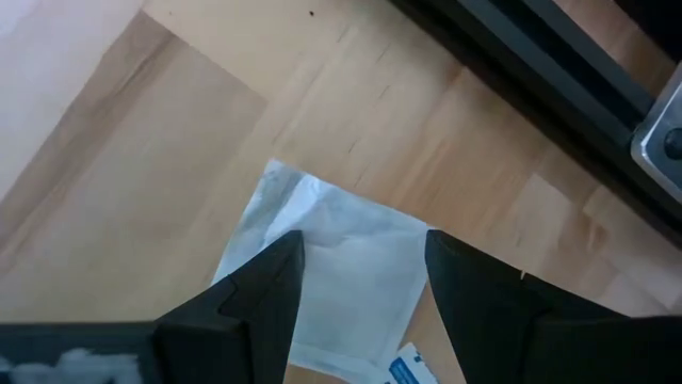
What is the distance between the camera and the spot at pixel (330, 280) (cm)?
11.3 cm

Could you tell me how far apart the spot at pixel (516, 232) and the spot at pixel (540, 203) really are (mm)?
14 mm

